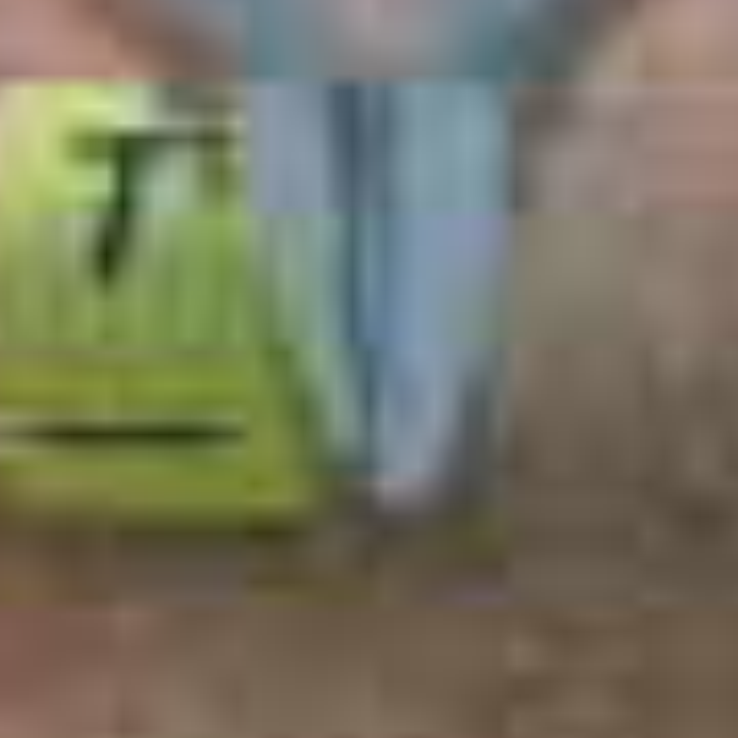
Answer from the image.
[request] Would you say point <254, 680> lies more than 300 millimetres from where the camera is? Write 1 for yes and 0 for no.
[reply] 0
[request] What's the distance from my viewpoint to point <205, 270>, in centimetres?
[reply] 17.0
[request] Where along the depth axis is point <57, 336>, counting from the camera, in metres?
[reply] 0.168
